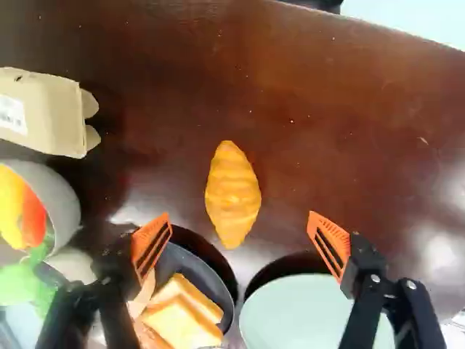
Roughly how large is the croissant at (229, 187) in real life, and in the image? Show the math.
True size ≈ 12.3 cm
Edges: (220, 143), (242, 241)
Apparent size = √((242 - 220)² + (241 - 143)²) = 100 px
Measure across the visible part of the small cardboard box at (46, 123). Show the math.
True size ≈ 8.7 cm
Edges: (41, 151), (55, 76)
Apparent size = √((55 - 41)² + (151 - 76)²) = 76 px
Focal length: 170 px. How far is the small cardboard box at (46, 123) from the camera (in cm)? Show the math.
Distance = focal length × true size / apparent size = 170 × 8.7 / 76 = 19.5 cm
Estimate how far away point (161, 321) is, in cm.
28.9
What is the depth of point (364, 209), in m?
0.205
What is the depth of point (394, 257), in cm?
21.5
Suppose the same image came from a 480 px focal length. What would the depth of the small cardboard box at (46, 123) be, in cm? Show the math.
Distance = focal length × true size / apparent size = 480 × 8.7 / 76 = 54.9 cm
